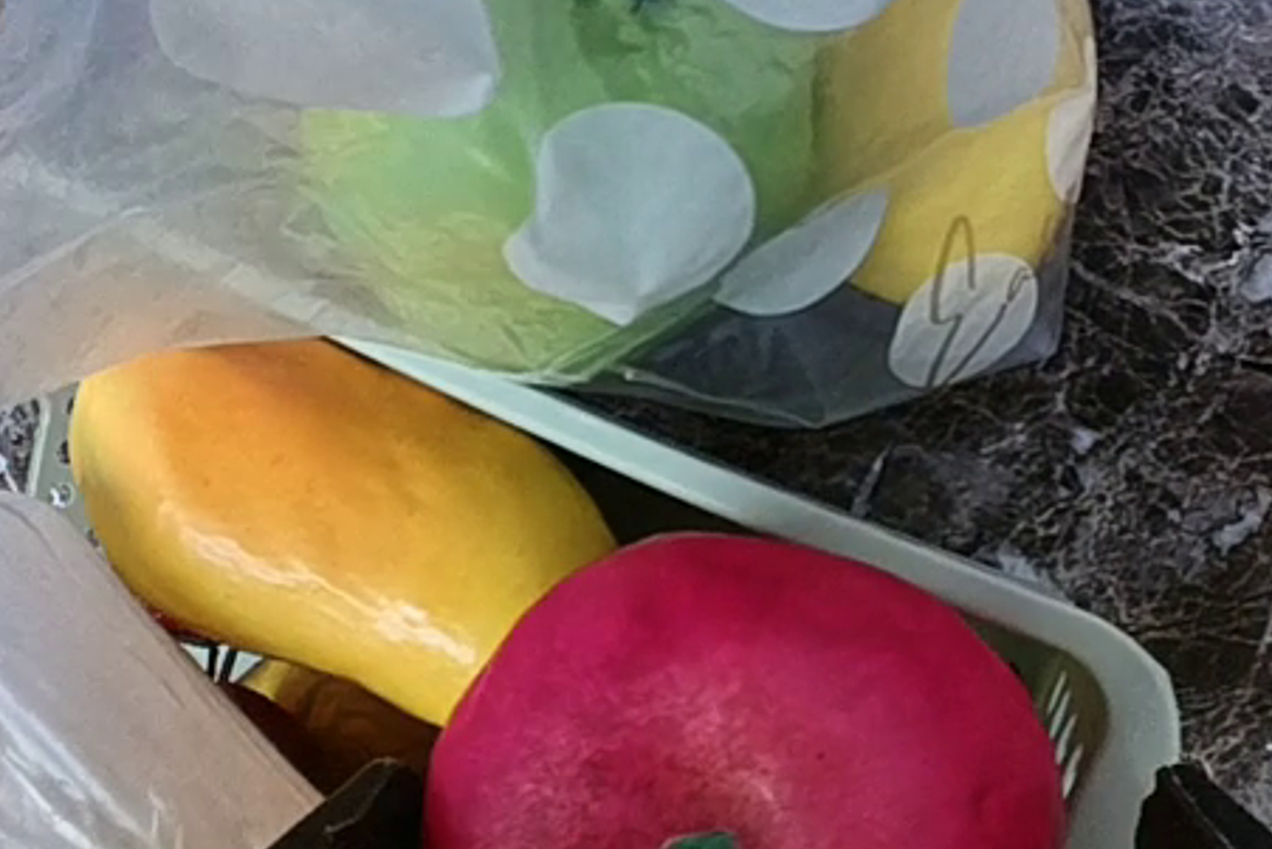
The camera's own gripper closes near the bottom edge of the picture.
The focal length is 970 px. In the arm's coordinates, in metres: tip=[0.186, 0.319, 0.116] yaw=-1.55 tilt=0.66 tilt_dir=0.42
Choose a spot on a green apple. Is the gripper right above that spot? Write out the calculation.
Green apple: pixel (602, 12)
Where the gripper would land: (784, 828)
Error right in the picture ≈ -0.007 m
Error up in the picture ≈ 0.078 m
Picture right, in the arm's axes = (cos(yaw), sin(yaw)) = (cos(-1.55), sin(-1.55)) = (0.021, -1.000)
Picture up, in the arm's axes = (-sin(yaw), cos(yaw)) = (1.000, 0.021)
Move = error right × picture right + error up × picture up = -0.007 × (0.021, -1.000) + 0.078 × (1.000, 0.021) = (0.078, 0.009) m
Target = tip + move = (0.186, 0.319) + (0.078, 0.009) = (0.264, 0.328) m
Distance to move = √(0.078² + 0.009²) = 0.079 m
Lined up (within 0.02 m)? 0.079 ≥ 0.02, so no
